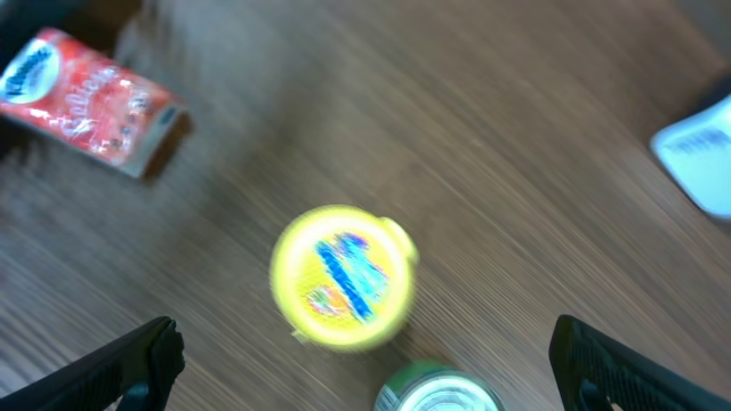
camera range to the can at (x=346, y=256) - 14.3cm
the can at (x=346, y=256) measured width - 5.7cm
